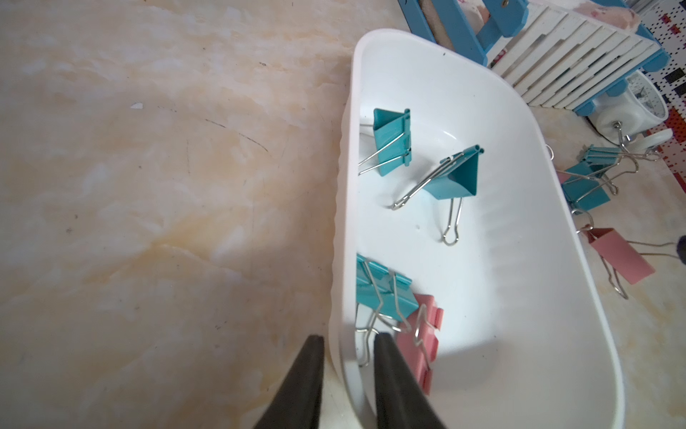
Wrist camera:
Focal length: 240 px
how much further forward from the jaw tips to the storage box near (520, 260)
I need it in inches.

3 in

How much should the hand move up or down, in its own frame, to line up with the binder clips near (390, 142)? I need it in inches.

2 in up

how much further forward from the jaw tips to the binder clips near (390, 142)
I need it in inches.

5 in

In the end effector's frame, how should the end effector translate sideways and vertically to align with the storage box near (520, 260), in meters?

0.14 m right / 0.03 m down

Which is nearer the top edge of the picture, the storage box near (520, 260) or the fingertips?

the storage box near (520, 260)

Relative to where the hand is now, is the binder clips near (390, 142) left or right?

right

